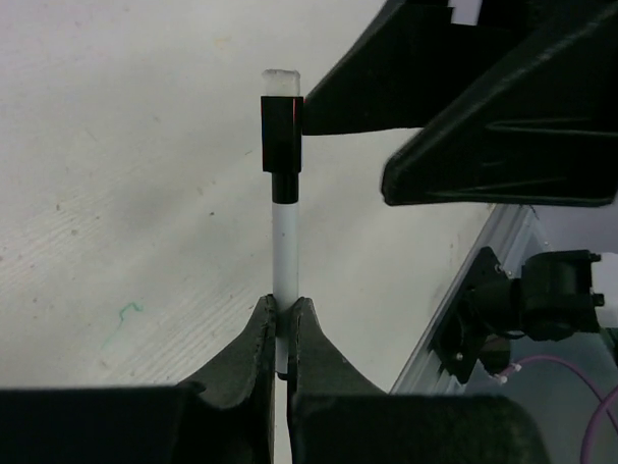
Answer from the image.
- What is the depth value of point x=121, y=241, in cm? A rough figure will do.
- Approx. 28 centimetres
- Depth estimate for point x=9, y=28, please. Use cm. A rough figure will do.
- Approx. 27 centimetres
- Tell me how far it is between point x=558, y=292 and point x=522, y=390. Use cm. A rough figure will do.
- Approx. 23 centimetres
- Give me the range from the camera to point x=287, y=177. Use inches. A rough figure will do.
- Approx. 5 inches
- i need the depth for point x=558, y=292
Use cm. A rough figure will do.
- Approx. 39 centimetres
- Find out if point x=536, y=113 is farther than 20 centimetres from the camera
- No
